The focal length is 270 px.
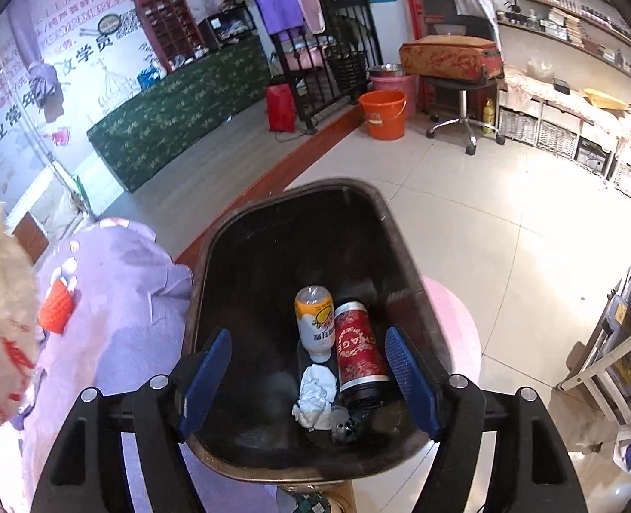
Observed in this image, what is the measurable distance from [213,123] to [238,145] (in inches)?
31.13

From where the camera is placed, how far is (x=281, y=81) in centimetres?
136.7

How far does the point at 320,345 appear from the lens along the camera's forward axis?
41.9 cm

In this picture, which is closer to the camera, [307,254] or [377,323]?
[307,254]

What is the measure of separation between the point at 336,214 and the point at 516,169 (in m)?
1.316

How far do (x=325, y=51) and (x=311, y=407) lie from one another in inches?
70.13

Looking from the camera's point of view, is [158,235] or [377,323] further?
[158,235]

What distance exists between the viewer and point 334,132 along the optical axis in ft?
4.999

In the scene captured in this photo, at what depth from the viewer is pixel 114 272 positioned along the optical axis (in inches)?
9.44

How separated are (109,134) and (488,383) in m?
2.716

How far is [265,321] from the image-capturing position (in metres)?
0.393

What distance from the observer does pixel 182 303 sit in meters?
0.254

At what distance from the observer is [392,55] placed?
1.573 m

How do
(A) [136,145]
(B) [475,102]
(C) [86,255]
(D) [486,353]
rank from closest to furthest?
1. (C) [86,255]
2. (D) [486,353]
3. (B) [475,102]
4. (A) [136,145]

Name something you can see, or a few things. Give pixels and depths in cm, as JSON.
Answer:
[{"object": "pale tiled floor", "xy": [501, 225], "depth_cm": 86.5}, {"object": "red can", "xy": [358, 349], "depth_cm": 38.7}, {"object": "yellow label", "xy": [319, 321], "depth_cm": 39.7}, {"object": "black bin", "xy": [222, 250], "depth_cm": 30.4}, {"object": "crumpled white tissue", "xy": [317, 393], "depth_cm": 39.6}]

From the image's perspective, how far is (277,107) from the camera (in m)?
1.474

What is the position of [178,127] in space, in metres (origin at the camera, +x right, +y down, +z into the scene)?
(-1.207, -1.156, 1.928)

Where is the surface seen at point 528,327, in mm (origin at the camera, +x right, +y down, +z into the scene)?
(671, 216, 608)
